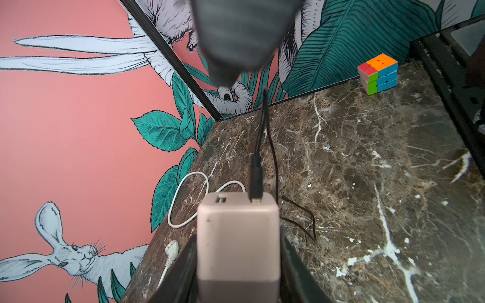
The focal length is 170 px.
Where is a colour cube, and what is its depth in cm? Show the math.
Pixel: (378, 72)
Endpoints: (374, 57), (385, 89)
Span in pixels = sqrt((385 - 374)^2 + (89 - 57)^2) = 34 px
True span ≈ 7.6 cm
Distance from the camera = focal length * true span / span in pixels = 170 * 7.6 / 34 = 38.0 cm
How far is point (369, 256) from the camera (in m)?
0.248
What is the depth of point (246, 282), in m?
0.077
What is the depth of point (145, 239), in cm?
57.1
